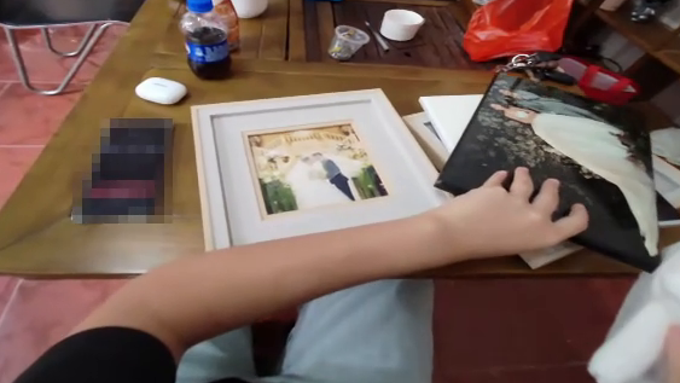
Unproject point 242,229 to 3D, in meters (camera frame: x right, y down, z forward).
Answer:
(-0.094, 0.044, 0.391)

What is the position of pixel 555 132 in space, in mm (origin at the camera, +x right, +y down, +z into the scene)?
(259, -97, 476)

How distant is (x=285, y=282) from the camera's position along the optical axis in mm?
289

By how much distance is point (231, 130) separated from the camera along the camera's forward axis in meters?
0.46

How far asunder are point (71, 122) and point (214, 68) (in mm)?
209

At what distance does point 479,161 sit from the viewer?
0.42 meters

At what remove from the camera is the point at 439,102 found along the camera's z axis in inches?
20.65

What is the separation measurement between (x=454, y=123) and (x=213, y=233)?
1.125 feet

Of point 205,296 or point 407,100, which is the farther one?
point 407,100

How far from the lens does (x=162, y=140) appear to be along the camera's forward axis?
1.566 ft

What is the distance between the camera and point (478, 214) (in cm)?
33.3

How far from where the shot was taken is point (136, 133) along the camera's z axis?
1.533 feet

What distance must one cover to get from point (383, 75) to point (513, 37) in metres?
0.29

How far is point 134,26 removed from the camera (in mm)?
582

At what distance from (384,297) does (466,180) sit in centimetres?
25.5

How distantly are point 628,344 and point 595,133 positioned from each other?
1.080ft

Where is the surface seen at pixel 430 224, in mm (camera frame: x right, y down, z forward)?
(70, 29, 326)

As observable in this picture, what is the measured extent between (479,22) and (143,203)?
0.69 m

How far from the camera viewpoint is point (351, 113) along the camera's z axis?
49.1cm
